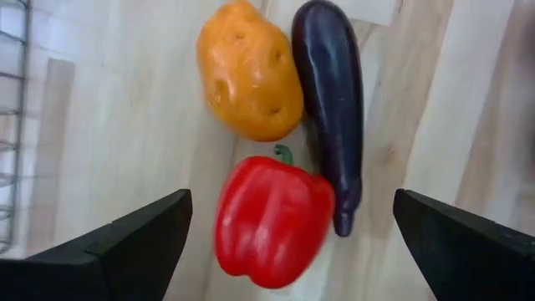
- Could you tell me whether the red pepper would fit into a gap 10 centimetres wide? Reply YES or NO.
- YES.
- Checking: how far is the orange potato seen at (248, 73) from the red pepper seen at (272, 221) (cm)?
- 8.6 centimetres.
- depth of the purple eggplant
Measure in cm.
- 17.9 centimetres.
